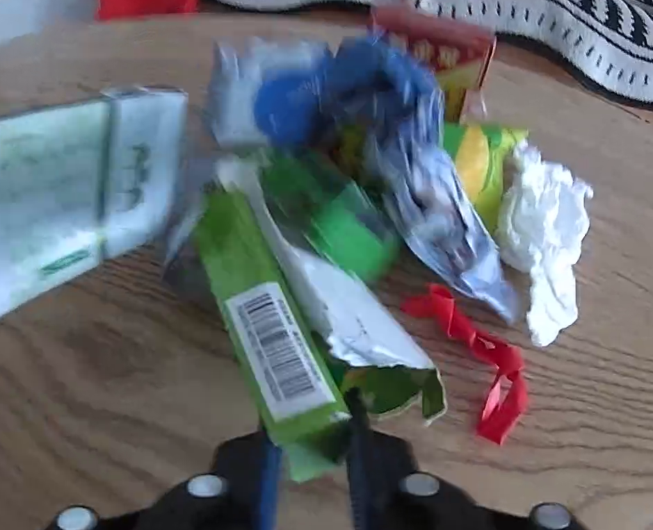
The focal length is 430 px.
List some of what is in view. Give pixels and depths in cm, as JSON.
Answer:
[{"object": "red ribbon", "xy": [485, 362], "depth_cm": 15.5}, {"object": "red carton", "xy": [444, 49], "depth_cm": 16.2}, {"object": "long green barcode box", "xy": [273, 334], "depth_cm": 11.0}]

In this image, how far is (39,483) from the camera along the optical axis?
11.4 centimetres

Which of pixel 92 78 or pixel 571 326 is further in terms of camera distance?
pixel 92 78

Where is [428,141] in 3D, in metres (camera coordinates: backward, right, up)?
(-0.130, 0.032, 0.040)

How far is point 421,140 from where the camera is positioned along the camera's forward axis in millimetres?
130

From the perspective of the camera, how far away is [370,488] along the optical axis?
7.4cm

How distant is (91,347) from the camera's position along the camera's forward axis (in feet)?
0.498

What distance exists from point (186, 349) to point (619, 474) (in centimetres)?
17.9

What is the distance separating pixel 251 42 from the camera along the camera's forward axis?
1.123 ft

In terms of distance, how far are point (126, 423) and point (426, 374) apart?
0.105m

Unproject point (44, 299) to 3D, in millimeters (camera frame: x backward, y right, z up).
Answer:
(-166, -130, -13)

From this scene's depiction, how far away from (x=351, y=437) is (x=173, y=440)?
72 mm

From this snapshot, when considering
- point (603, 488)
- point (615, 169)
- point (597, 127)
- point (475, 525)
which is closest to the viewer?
point (475, 525)

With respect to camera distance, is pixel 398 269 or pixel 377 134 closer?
pixel 377 134

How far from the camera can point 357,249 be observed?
5.22 inches

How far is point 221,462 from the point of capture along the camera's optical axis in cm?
8.3

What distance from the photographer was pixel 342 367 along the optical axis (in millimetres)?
108

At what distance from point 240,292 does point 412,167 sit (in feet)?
0.213
